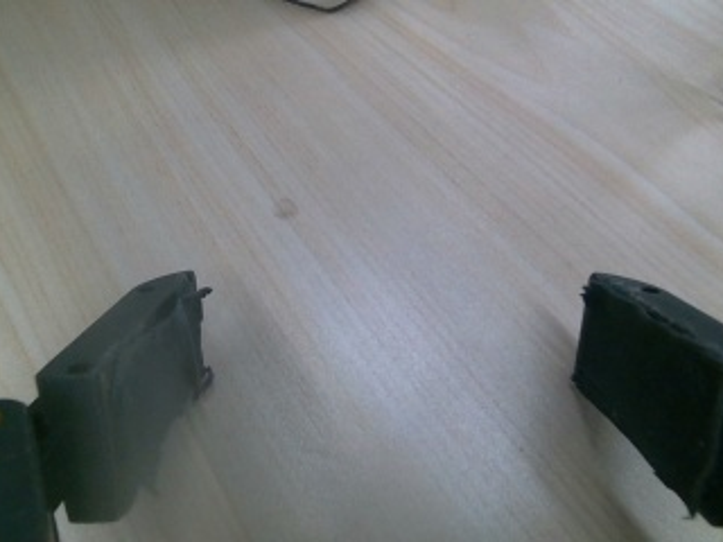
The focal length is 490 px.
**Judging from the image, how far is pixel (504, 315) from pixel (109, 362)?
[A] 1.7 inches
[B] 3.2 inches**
B

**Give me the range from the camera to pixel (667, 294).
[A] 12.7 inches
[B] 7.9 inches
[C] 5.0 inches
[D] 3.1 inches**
D

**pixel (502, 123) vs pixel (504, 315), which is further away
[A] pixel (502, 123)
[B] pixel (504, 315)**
A

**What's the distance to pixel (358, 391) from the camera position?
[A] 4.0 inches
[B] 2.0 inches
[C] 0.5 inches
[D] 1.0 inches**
A

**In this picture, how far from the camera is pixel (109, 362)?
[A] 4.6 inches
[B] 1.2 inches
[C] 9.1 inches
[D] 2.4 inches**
D

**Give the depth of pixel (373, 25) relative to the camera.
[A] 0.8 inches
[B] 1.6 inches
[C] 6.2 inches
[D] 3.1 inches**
C

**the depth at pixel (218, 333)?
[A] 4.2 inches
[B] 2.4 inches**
A

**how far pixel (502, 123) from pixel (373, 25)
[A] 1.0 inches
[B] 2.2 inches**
B

